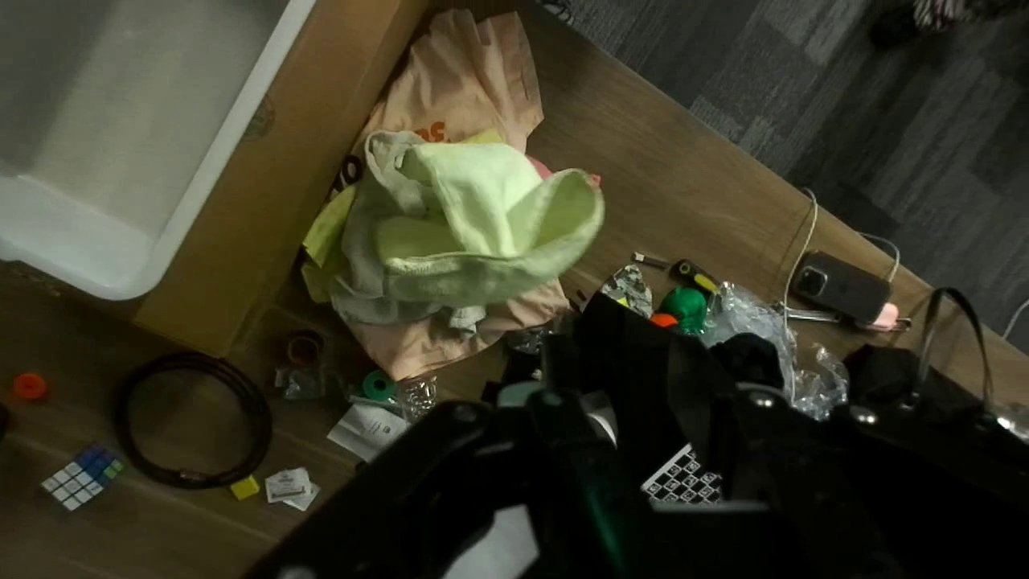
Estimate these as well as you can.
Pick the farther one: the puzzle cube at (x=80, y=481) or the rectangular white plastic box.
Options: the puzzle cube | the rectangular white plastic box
the puzzle cube
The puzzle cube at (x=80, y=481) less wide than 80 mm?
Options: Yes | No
Yes
